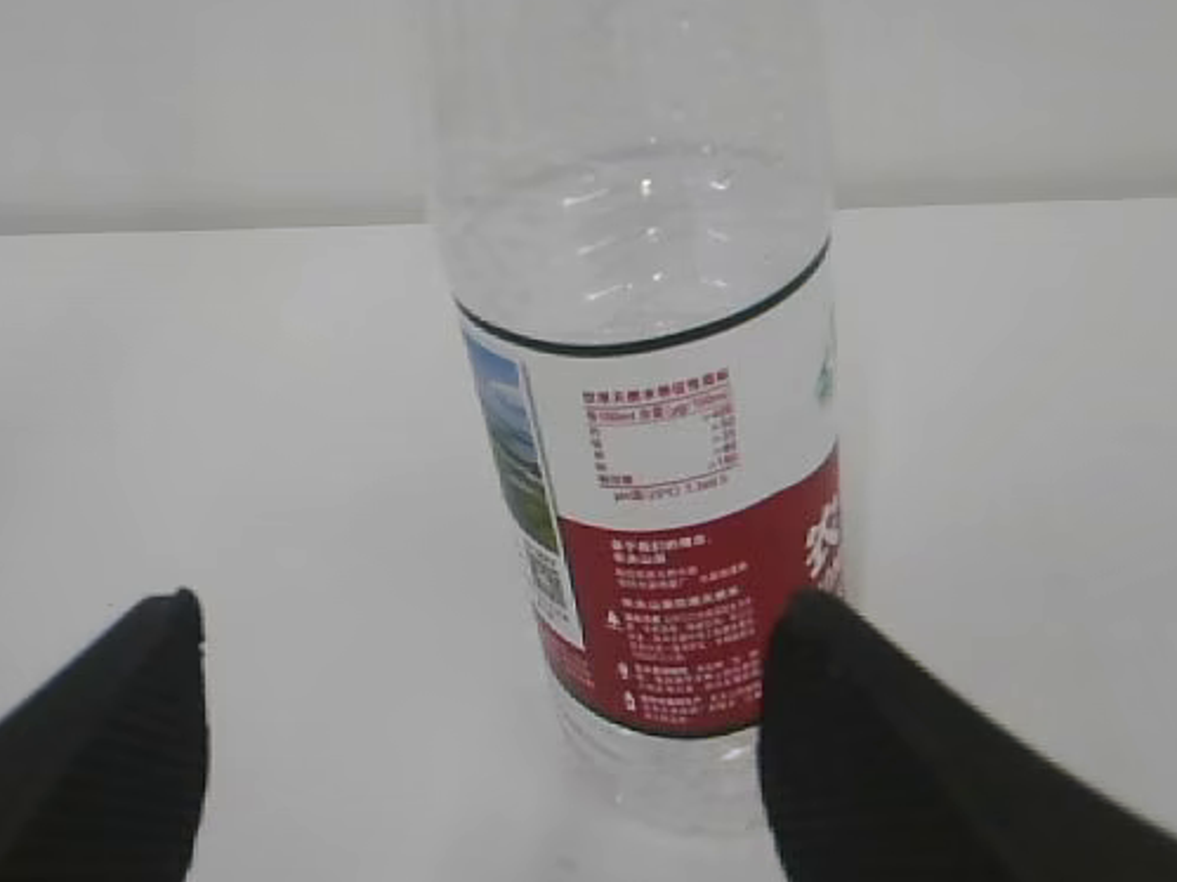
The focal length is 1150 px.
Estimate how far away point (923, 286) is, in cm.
37.6
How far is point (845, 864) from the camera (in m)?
0.096
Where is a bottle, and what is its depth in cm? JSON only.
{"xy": [630, 192], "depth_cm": 16.3}
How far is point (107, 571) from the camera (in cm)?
34.5
